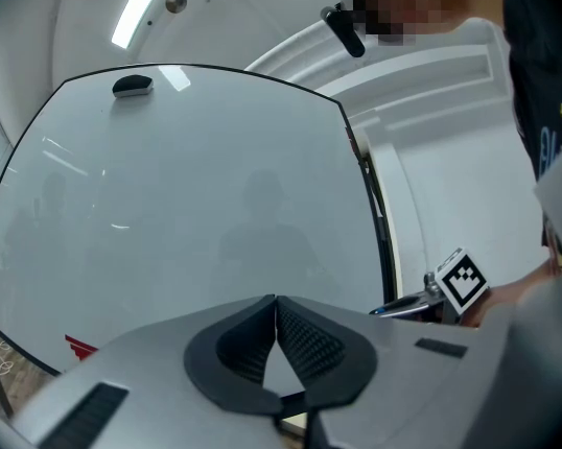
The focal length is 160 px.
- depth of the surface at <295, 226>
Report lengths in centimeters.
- approx. 32.0 cm
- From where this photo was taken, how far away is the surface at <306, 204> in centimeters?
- approx. 34.3 cm
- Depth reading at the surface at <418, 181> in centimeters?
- approx. 59.3 cm
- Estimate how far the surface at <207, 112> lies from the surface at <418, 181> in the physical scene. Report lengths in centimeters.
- approx. 87.6 cm
